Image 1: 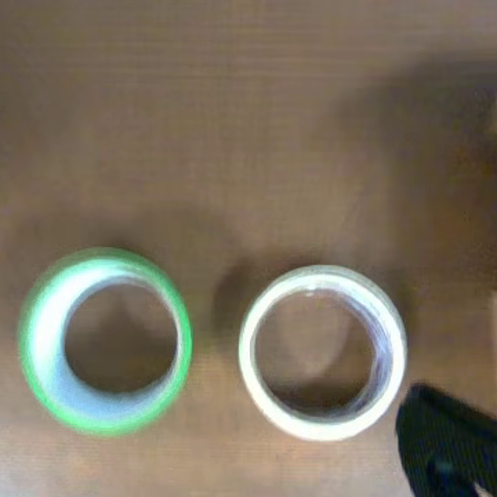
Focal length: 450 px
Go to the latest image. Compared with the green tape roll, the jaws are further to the right in the image.
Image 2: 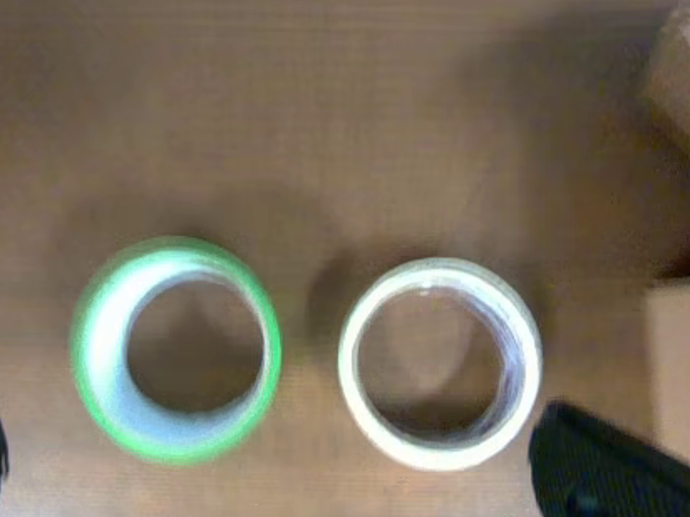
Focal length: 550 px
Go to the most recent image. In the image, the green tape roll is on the left.
